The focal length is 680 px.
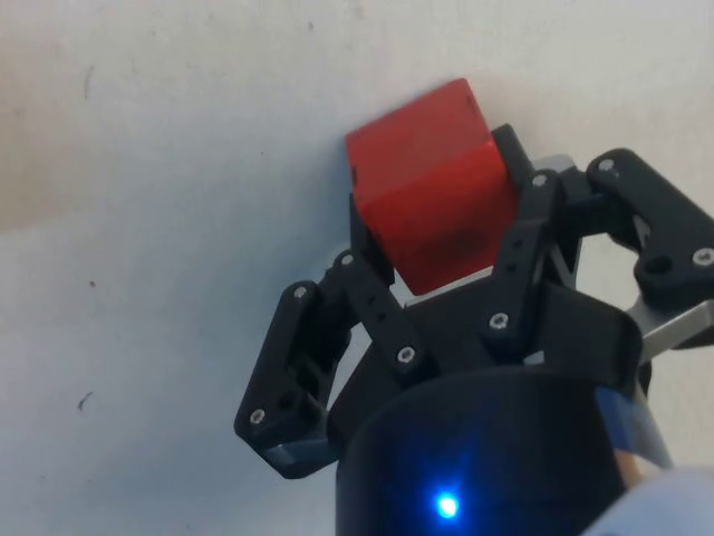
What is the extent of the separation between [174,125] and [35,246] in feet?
0.276

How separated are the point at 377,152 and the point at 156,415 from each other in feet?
0.665

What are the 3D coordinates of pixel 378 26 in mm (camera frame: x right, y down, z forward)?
(7, -90, 242)

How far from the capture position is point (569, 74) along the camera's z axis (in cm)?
26.2

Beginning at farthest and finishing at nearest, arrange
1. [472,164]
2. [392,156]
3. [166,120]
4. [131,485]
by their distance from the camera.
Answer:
[131,485], [166,120], [392,156], [472,164]

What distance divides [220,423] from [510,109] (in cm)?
22.4

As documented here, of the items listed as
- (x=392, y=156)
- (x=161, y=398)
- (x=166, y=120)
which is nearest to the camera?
(x=392, y=156)

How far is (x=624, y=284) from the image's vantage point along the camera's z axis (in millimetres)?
336

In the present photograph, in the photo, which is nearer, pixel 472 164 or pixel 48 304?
pixel 472 164

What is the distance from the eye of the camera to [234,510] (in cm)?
42.6

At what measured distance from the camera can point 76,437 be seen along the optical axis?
366 mm

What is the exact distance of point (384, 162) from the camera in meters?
0.235

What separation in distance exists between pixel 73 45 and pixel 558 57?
17.4cm

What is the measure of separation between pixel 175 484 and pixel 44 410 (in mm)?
91

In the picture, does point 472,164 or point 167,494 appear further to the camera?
point 167,494

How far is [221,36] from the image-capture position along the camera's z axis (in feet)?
0.783

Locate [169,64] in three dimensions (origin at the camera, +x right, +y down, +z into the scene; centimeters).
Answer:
(-6.8, -7.7, 24.3)

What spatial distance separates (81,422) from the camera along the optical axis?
1.180ft

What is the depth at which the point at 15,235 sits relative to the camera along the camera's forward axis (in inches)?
11.10

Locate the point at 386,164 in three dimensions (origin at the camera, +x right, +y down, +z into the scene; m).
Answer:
(0.009, -0.040, 0.233)

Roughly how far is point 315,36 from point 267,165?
0.055m

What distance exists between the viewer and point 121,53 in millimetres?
239

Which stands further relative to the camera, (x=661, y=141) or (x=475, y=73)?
(x=661, y=141)
